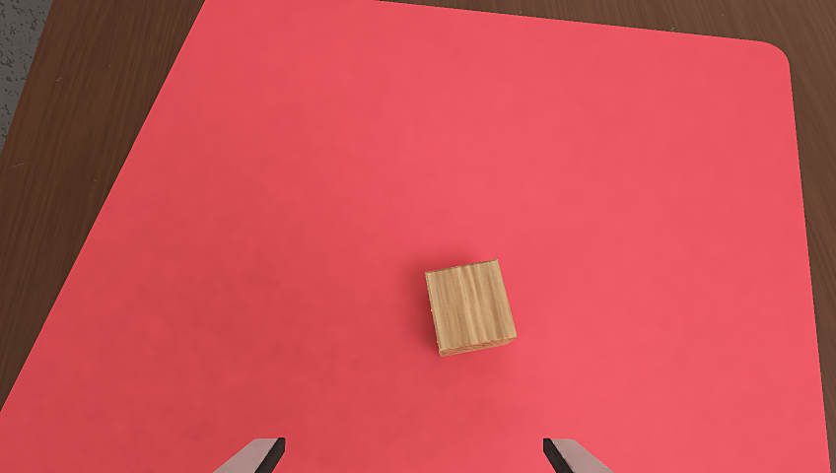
The remaining forward travel before the fingers are even with the spot at pixel (47, 315) is 7 cm.
The gap between the jaw tips and the block is about 5 cm.
Along where the gripper points, the separation between its tips and the spot at pixel (671, 185) is 7 cm.
The spot at pixel (487, 228) is at a depth of 20 cm.
